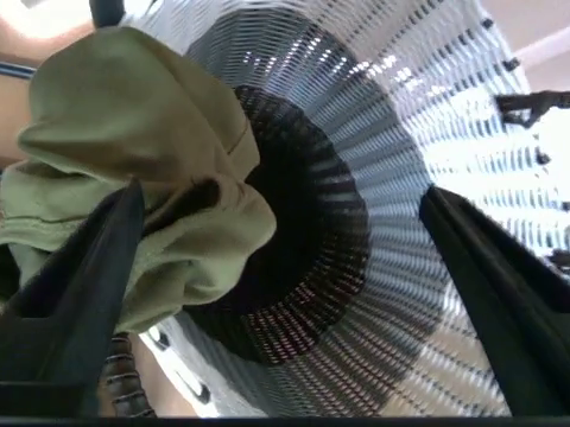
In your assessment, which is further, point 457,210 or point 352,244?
point 352,244

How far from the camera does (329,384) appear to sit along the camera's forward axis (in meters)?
0.494

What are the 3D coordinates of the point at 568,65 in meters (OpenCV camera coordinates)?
(0.502, -0.263, 0.712)

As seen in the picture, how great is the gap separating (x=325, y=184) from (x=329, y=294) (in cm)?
17.6

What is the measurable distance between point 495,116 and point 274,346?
1.350ft

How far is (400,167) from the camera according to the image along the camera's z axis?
462 mm

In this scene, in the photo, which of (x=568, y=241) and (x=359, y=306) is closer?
(x=568, y=241)

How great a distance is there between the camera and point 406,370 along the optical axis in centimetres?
45.2

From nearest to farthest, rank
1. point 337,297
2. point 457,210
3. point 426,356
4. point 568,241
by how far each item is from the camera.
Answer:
1. point 457,210
2. point 568,241
3. point 426,356
4. point 337,297

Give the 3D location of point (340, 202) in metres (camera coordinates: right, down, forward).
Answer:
(0.083, -0.016, 0.588)

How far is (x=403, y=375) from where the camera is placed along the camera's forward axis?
452mm

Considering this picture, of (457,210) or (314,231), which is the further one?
(314,231)

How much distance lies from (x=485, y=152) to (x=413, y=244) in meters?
0.169

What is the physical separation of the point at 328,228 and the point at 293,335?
17.4 cm

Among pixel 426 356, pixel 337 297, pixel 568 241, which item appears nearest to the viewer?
pixel 568 241

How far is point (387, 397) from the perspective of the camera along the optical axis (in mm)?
447

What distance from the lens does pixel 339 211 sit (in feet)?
1.961

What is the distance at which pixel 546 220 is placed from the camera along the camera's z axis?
0.335 m

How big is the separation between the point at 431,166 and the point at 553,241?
5.25 inches

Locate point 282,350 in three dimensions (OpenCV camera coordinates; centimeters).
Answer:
(-0.4, 20.1, 56.2)

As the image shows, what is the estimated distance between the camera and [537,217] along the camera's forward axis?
34.2 cm

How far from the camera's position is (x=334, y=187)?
58.3 cm

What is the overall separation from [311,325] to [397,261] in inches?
6.62
